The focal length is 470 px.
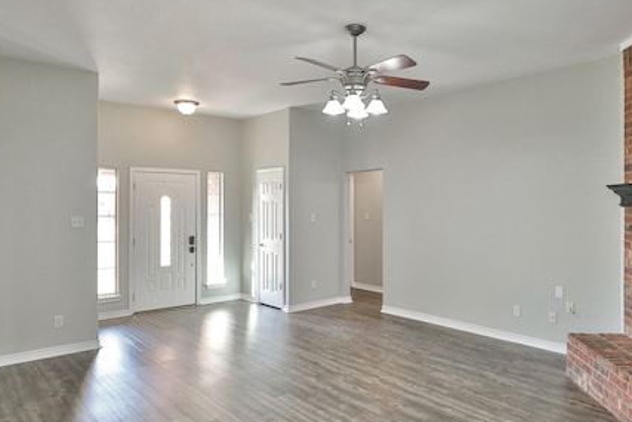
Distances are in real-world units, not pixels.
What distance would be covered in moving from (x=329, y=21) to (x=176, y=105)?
10.9 ft

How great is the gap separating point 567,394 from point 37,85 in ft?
18.0

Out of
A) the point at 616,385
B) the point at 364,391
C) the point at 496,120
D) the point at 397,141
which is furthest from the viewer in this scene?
the point at 397,141

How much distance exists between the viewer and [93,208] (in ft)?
16.7

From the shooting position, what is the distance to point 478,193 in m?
5.33

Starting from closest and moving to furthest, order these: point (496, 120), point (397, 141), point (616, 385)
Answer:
point (616, 385)
point (496, 120)
point (397, 141)

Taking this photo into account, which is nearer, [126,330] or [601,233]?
[601,233]

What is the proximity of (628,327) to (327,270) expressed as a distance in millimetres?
4062

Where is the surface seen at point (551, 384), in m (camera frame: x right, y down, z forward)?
(1.94, 1.43, 3.74)

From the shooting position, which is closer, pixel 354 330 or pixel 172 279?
pixel 354 330

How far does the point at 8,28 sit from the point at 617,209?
5.32 meters

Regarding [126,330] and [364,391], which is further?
[126,330]

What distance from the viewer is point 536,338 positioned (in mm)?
4749

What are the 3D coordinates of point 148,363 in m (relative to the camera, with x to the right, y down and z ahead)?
(-1.55, 1.43, 4.61)

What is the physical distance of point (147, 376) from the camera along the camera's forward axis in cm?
426

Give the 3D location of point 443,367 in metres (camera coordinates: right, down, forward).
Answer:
(1.17, 1.43, 4.22)

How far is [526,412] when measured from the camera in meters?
3.26

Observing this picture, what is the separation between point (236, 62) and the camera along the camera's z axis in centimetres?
457

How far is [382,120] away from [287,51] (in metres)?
2.66

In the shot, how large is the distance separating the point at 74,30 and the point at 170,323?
3660 millimetres

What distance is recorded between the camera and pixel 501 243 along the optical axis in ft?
16.7

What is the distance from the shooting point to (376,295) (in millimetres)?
7818

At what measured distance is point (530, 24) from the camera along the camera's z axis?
344 cm
